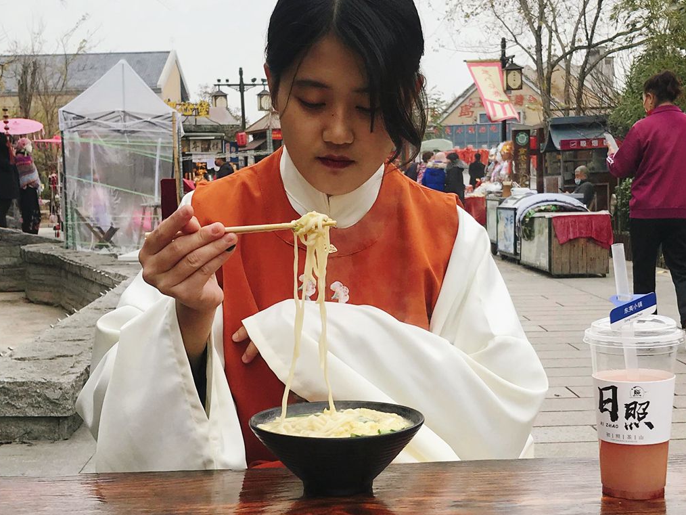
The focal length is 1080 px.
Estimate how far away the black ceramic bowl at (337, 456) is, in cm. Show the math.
Endpoints: (249, 421), (424, 421)
Physical size ≈ 27.1 cm
Size in the image = 424 - 249 = 175 px
Depth = focal length * physical size / size in the image = 1080 * 27.1 / 175 = 167.2 cm
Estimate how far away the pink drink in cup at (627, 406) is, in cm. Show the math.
Endpoints: (633, 317), (654, 498)
Physical size ≈ 27.1 cm
Size in the image = sqrt((654 - 633)^2 + (498 - 317)^2) = 182 px
Depth = focal length * physical size / size in the image = 1080 * 27.1 / 182 = 160.8 cm
